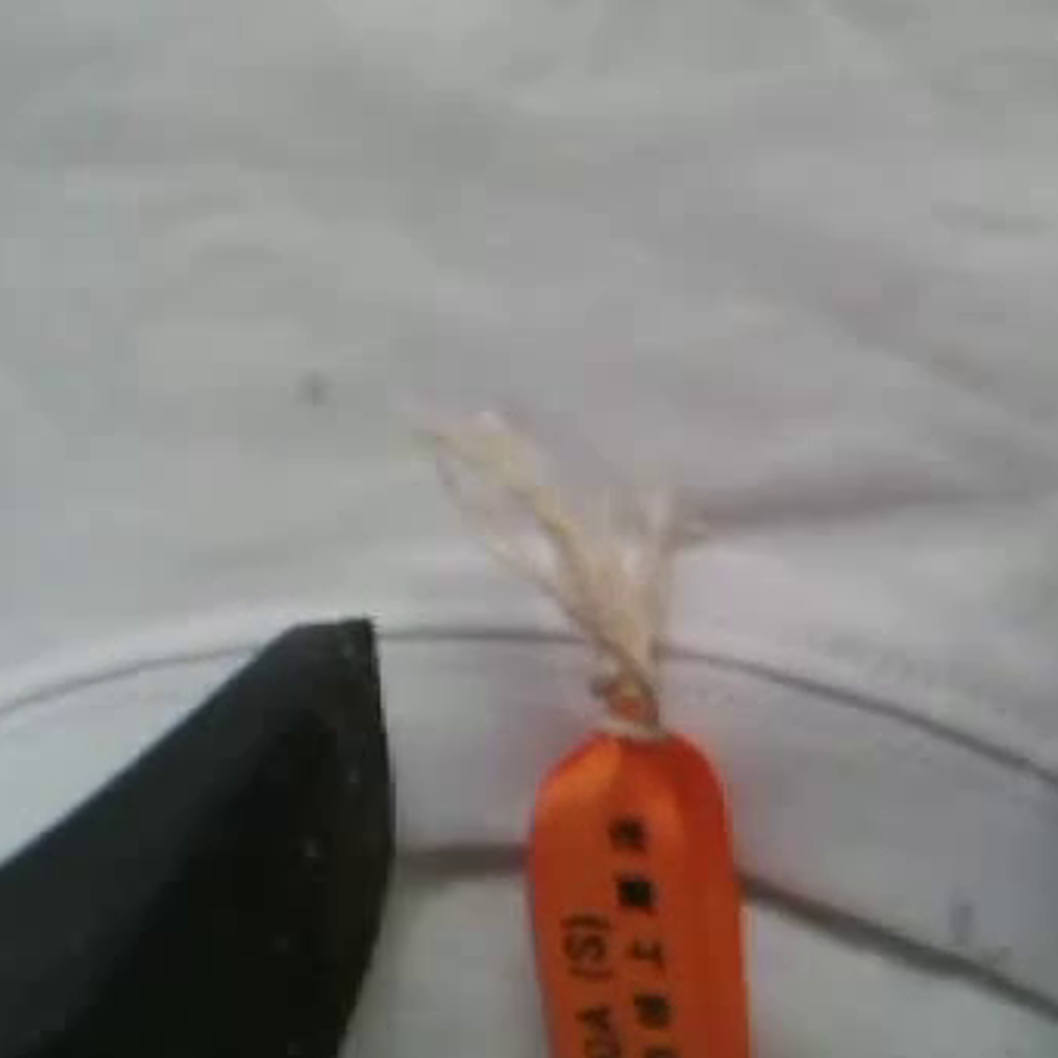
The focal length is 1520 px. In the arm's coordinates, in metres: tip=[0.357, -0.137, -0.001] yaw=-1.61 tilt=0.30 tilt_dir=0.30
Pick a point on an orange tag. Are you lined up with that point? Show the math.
Orange tag: pixel (632, 914)
Going straight down, the gripper lands at: (764, 661)
Offset right in the picture ~ -0.009 m
Offset up in the picture ~ -0.016 m
Picture right, in the arm's axes = (cos(yaw), sin(yaw)) = (cos(-1.61), sin(-1.61)) = (-0.039, -0.999)
Picture up, in the arm's axes = (-sin(yaw), cos(yaw)) = (0.999, -0.039)
Move = offset right * picture right + offset up * picture up = -0.009 * (-0.039, -0.999) + (-0.016) * (0.999, -0.039) = (-0.016, 0.010) m
New position = tip + move = (0.357, -0.137) + (-0.016, 0.010) = (0.341, -0.127) m
Distance to move = sqrt((-0.016)**2 + 0.010**2) = 0.019 m
Lined up (within 0.02 m)? 0.019 < 0.02, so yes
